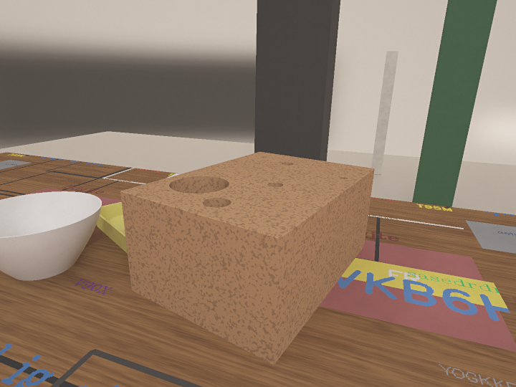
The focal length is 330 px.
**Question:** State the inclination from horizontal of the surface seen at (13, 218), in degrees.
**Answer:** around 64°

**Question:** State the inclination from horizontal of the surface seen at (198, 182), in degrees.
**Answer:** around 90°

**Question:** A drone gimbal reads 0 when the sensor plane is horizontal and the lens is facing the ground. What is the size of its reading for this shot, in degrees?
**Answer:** around 72°

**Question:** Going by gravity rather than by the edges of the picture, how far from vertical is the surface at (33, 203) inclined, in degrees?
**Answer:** around 20°

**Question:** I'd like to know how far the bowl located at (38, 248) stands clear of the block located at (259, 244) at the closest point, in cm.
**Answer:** around 4.1 cm

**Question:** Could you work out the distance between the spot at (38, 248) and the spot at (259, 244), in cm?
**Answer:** around 16.5 cm

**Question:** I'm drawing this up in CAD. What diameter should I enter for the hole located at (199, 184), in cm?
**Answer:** around 4.3 cm

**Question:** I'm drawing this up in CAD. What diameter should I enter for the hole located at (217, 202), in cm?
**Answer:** around 1.7 cm

